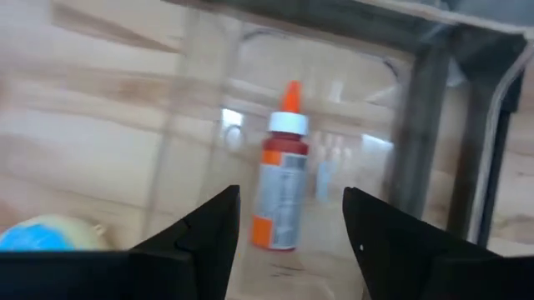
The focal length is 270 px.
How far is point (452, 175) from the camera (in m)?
0.227
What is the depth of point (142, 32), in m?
0.216
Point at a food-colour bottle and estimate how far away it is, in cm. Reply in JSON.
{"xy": [284, 153], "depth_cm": 18.3}
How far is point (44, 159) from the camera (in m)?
0.210
